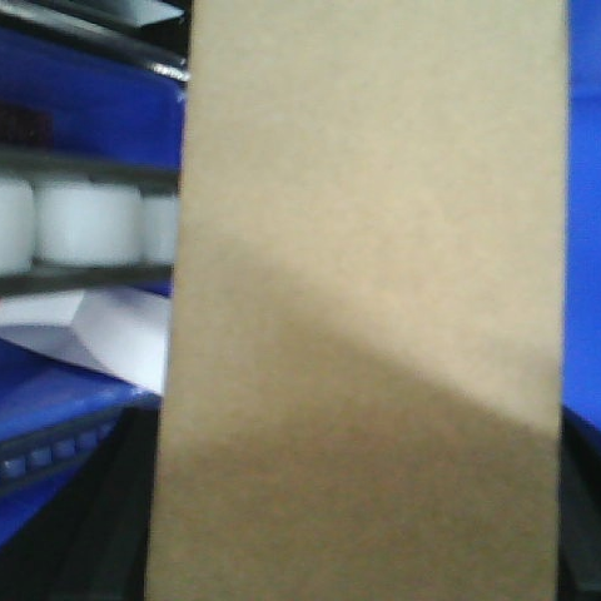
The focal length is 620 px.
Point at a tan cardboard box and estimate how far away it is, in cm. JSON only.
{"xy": [363, 401], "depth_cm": 7.8}
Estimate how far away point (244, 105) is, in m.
0.082
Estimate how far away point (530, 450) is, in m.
0.077
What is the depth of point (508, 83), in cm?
7.9
